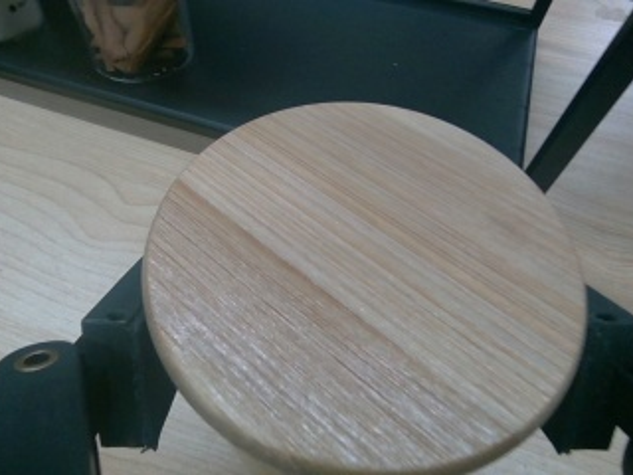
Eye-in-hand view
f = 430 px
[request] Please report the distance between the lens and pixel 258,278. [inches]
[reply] Pixel 258,278 is at a depth of 3 in.
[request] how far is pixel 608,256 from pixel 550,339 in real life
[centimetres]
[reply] Pixel 608,256 lies at a distance from pixel 550,339 of about 18 cm.
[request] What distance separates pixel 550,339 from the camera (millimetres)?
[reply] Relative to the camera, pixel 550,339 sits at a depth of 66 mm.
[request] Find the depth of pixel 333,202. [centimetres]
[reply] The camera is separated from pixel 333,202 by 8 cm.
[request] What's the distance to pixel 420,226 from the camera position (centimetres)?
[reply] Along the camera's viewing axis, pixel 420,226 is 8 cm out.
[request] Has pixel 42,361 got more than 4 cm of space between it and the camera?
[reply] yep
